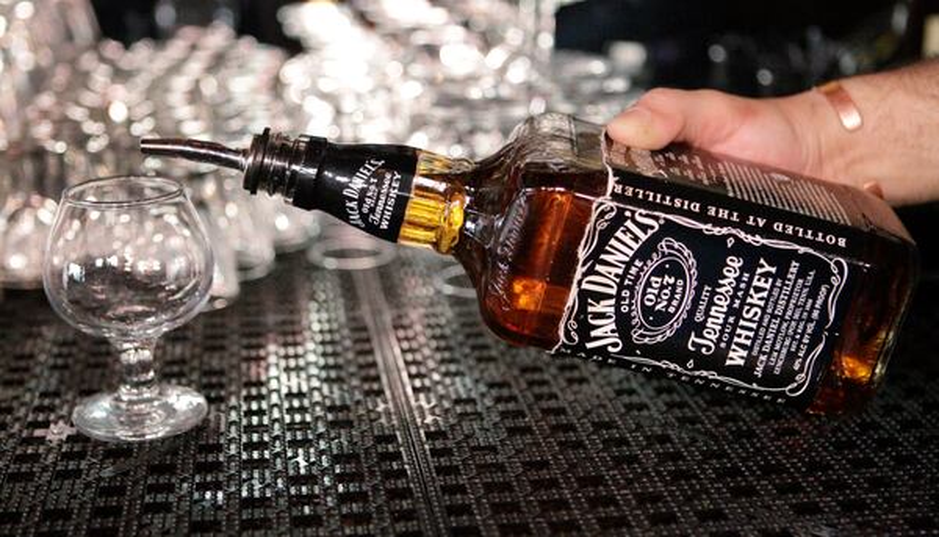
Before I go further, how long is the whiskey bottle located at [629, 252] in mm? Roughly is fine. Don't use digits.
two hundred ninety-seven millimetres
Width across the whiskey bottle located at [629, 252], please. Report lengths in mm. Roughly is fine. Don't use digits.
eighty-two millimetres
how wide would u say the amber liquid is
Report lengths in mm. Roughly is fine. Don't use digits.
seventy-one millimetres
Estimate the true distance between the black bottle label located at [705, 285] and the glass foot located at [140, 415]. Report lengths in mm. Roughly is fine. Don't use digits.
two hundred thirty-four millimetres
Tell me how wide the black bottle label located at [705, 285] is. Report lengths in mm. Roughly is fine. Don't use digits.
seventy-nine millimetres
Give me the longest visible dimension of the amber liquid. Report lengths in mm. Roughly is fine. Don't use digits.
one hundred ninety-two millimetres
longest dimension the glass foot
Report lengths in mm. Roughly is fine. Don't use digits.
fifty-five millimetres
